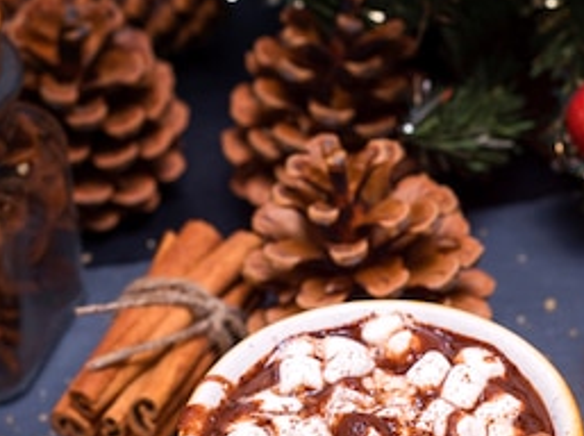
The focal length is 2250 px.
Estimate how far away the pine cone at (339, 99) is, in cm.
63.1
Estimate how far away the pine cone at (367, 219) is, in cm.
57.9
